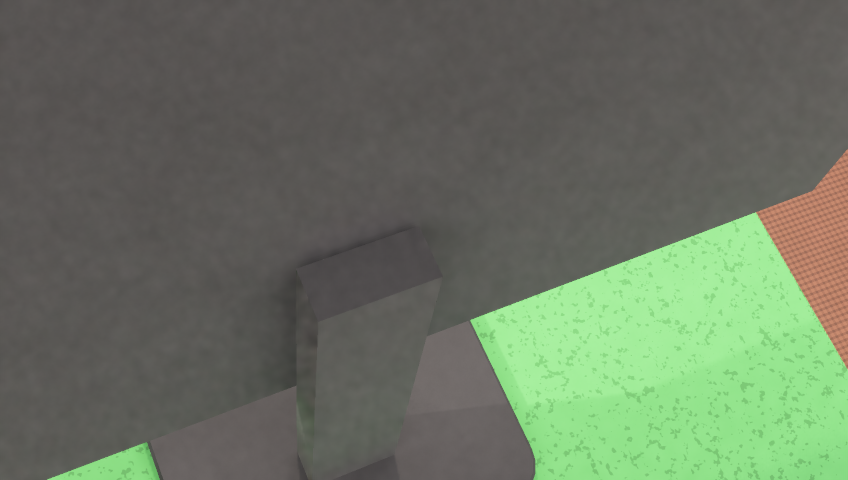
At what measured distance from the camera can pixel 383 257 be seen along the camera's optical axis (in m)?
0.475

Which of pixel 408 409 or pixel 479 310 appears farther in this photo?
pixel 408 409

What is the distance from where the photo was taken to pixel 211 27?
310 millimetres

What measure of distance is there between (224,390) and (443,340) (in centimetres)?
21.7

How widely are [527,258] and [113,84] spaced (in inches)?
11.99

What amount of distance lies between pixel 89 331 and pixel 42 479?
161 mm

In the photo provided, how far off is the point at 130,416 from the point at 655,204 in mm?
281

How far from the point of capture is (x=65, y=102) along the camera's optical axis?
312 millimetres

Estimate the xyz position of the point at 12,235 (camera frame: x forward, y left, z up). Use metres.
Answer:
(0.360, 0.129, 0.001)

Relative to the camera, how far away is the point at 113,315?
0.440 m

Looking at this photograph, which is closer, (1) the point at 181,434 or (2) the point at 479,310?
(2) the point at 479,310

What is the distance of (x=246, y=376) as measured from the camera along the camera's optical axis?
0.561m

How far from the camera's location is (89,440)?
54.8 cm

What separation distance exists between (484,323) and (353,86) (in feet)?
1.384

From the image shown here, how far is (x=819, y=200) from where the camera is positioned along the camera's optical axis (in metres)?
1.837

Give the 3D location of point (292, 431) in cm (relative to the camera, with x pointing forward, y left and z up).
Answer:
(71.5, 8.2, -11.9)

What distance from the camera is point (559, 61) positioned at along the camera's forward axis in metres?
0.411

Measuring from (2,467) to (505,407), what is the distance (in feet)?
1.052

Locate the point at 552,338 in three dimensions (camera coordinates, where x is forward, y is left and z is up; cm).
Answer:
(77.1, -8.6, -6.6)

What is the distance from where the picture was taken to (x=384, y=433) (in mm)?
659
